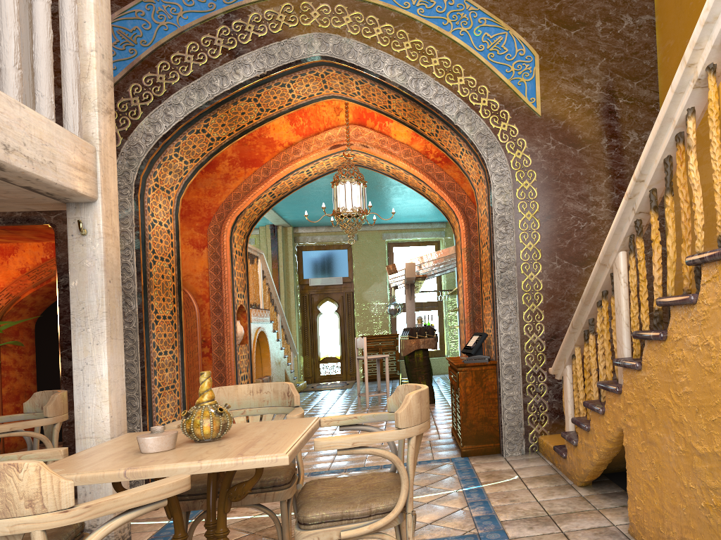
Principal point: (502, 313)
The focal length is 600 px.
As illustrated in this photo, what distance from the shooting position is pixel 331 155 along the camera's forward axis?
9.61 m

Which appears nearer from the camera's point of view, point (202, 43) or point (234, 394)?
point (234, 394)

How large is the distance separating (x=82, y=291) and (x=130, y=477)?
7.43 feet

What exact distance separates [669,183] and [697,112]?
1.33 ft

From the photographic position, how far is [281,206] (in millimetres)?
13904

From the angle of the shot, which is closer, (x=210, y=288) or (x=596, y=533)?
(x=596, y=533)

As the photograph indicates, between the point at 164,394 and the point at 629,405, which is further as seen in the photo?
the point at 164,394

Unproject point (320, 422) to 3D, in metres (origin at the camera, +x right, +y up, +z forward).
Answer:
(-1.05, -0.63, 3.43)

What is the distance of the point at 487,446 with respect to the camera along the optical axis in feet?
21.9

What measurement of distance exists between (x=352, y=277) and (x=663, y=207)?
470 inches

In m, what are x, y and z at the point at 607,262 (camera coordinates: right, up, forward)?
(0.74, 0.36, 4.32)

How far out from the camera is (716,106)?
9.46 ft

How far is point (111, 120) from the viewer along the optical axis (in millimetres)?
4239

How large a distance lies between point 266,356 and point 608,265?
909 centimetres

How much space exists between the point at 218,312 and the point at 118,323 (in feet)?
17.0

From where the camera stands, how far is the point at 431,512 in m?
4.77

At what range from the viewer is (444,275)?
17.6 m

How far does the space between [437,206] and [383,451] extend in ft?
27.3

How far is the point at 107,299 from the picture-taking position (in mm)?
4065

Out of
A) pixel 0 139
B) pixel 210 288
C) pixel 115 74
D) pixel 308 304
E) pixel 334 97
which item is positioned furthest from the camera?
pixel 308 304

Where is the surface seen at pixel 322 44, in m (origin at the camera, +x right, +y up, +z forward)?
(-1.97, 2.81, 6.28)

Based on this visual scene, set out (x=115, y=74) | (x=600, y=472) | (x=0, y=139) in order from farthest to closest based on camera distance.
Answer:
(x=115, y=74) > (x=600, y=472) > (x=0, y=139)

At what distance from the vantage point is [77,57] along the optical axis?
153 inches
